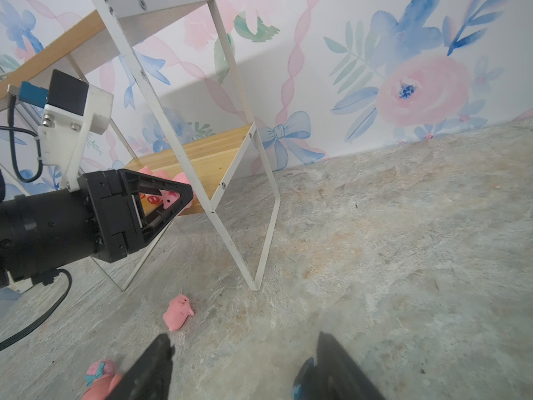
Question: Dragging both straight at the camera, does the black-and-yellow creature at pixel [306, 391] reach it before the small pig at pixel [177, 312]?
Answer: yes

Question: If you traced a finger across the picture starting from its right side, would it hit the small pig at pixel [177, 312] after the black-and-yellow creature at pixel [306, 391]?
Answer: yes

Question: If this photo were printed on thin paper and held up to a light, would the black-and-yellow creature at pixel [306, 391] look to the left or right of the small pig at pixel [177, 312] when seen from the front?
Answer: right

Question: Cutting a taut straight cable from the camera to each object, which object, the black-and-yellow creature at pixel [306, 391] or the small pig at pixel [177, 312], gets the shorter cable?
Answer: the black-and-yellow creature

